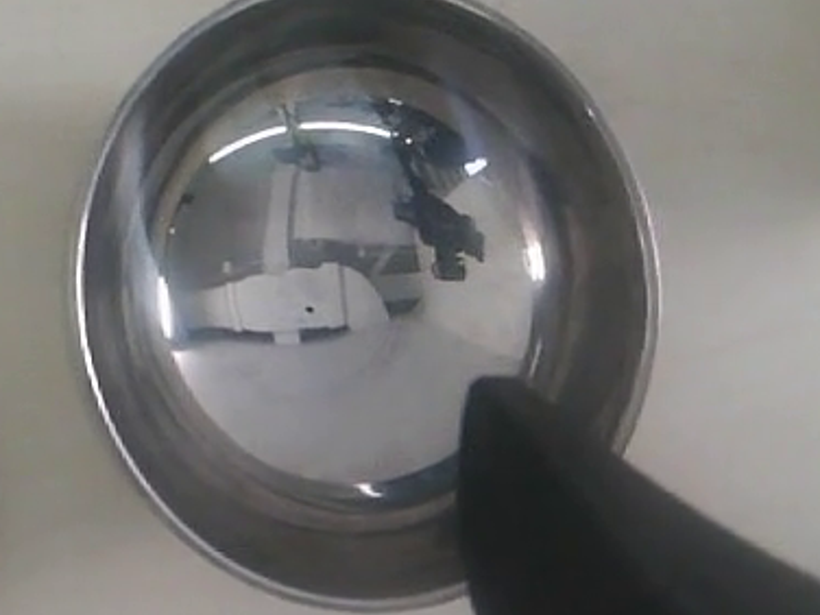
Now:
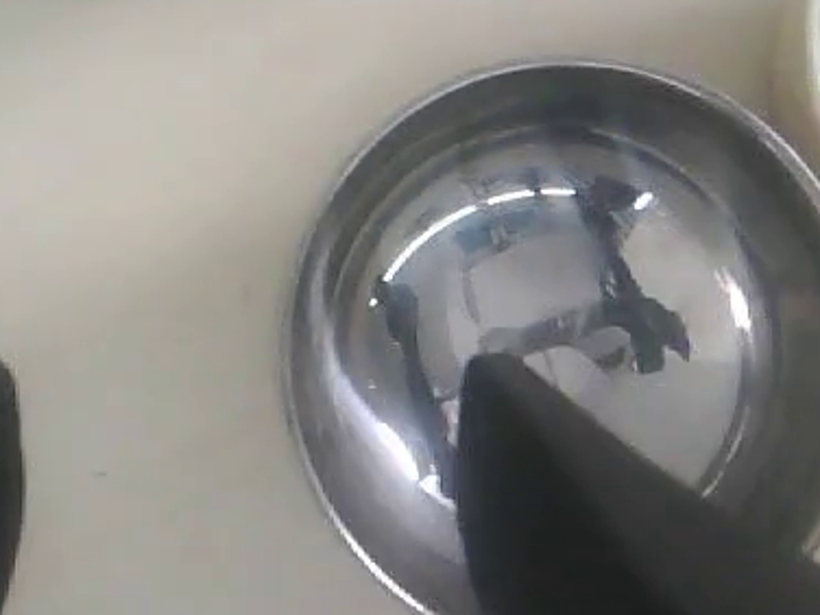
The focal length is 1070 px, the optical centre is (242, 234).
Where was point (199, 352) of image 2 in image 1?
hidden
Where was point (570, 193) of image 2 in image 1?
moved
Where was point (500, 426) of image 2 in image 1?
on the gripper
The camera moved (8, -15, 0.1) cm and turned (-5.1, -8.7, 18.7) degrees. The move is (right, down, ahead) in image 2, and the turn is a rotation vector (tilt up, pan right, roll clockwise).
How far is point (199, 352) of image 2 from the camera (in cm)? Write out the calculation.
Same point in image 1: hidden, so can't triangulate
Depth by eye: about 31.1 cm
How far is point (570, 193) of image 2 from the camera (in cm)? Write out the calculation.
Same point in image 1: it moved, so can't triangulate
Depth by eye: about 25.9 cm
